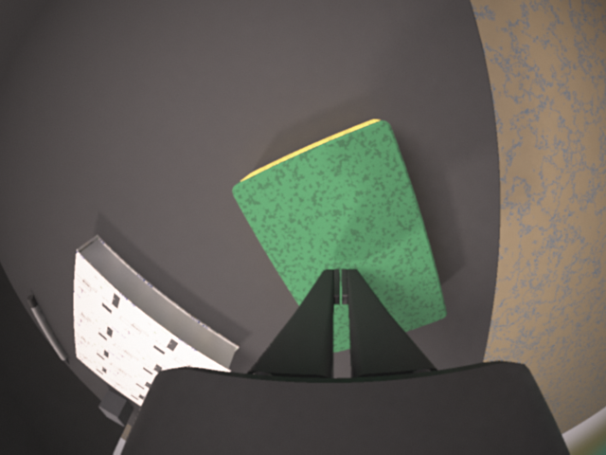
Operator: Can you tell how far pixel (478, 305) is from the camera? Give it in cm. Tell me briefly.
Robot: Pixel (478, 305) lies at roughly 15.1 centimeters from the camera.
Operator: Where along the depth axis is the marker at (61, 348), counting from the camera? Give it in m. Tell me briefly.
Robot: The marker at (61, 348) sits 0.278 meters from the camera.
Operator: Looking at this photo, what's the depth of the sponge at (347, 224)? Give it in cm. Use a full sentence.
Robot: In camera coordinates, the sponge at (347, 224) has a depth of 11.2 centimeters.
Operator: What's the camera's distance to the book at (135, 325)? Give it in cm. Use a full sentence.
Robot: The range from the camera to the book at (135, 325) is 16.6 centimeters.
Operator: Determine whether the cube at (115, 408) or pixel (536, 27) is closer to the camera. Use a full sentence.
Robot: Between the cube at (115, 408) and pixel (536, 27), the one that comes first in depth is the cube at (115, 408).
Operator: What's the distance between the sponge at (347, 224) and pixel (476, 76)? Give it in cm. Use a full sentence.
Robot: The straight-line distance between the sponge at (347, 224) and pixel (476, 76) is 9.9 centimeters.
